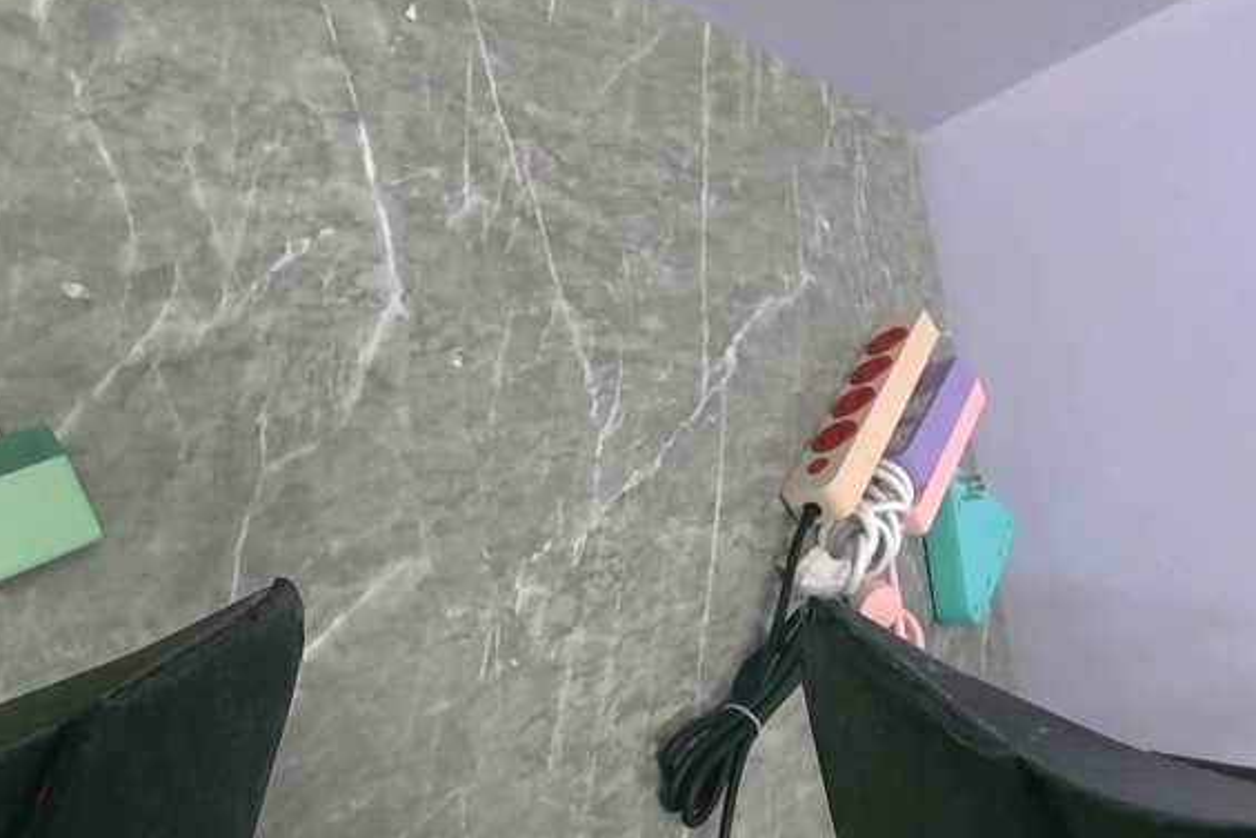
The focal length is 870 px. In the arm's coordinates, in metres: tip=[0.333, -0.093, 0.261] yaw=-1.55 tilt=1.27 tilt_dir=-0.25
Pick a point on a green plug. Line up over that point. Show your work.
Green plug: at (5, 501)
Where the gripper would land: (143, 688)
Offset right in the image ≈ -0.059 m
Offset up in the image ≈ 0.055 m
Image right, in the arm's axes = (cos(yaw), sin(yaw)) = (cos(-1.55), sin(-1.55)) = (0.021, -1.000)
Image up, in the arm's axes = (-sin(yaw), cos(yaw)) = (1.000, 0.021)
Move = offset right × image right + offset up × image up = -0.059 × (0.021, -1.000) + 0.055 × (1.000, 0.021) = (0.054, 0.060) m
Goal = tip + move = (0.333, -0.093) + (0.054, 0.060) = (0.387, -0.033) m
Length of the move = √(0.054² + 0.060²) = 0.081 m
Lined up to begin with (within 0.02 m)? 0.081 ≥ 0.02, so no
